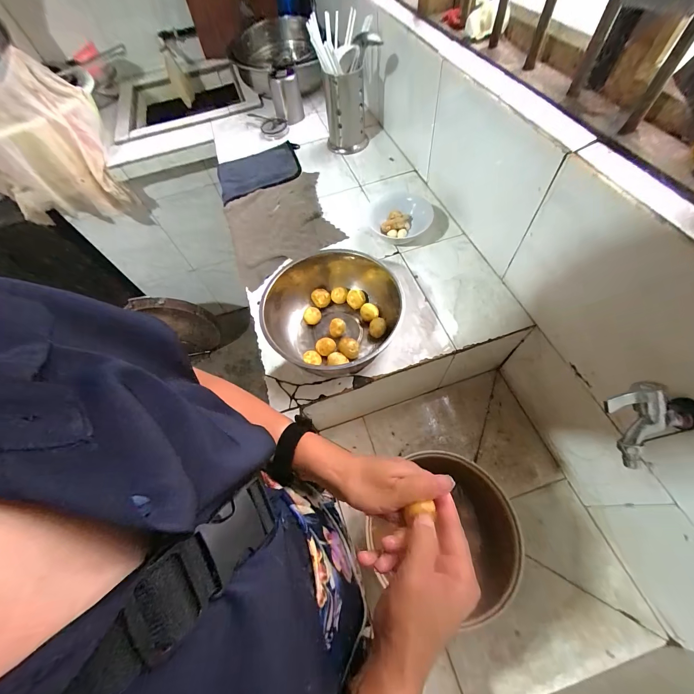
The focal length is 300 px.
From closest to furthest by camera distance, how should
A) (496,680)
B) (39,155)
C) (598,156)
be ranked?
(598,156)
(496,680)
(39,155)

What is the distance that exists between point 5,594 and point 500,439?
697 mm

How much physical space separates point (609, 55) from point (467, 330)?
39.0 centimetres

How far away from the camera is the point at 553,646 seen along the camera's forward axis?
465 mm

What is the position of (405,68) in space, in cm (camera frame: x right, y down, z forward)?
(13.1, -62.9, 67.6)

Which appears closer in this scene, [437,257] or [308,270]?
[308,270]

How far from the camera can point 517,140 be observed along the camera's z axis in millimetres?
617

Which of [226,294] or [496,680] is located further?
[226,294]

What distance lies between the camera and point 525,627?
48.3cm

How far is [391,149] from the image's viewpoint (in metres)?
0.800

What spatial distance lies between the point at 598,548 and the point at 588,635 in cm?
12.9

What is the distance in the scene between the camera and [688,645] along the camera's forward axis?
0.422 m

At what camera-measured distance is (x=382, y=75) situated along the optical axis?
0.777 m

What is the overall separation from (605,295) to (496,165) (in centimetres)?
43.6

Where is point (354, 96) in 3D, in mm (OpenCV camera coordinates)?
(18, -604, 722)

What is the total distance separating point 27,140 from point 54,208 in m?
0.187

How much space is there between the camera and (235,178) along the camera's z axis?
2.498ft

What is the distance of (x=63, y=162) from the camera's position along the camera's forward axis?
760 millimetres

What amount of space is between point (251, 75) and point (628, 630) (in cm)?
148.6

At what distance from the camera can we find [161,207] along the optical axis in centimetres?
97.7

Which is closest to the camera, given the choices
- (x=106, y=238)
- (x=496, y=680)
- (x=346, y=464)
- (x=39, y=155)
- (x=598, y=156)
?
(x=346, y=464)

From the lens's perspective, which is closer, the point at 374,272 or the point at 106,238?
the point at 374,272

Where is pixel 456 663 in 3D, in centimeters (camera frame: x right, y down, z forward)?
(17.5, 50.9, 47.6)
